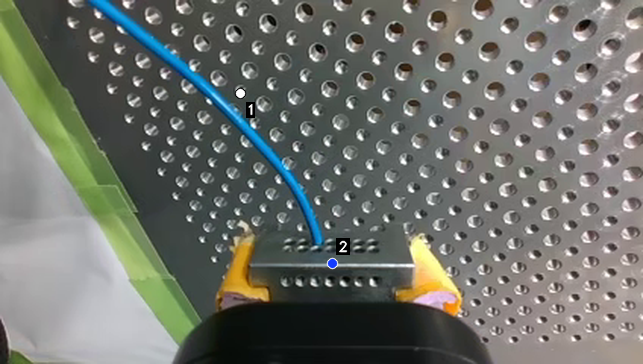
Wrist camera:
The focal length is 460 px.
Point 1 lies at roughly 26.0 cm from the camera.
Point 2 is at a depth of 11.3 cm.
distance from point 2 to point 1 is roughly 17.2 cm
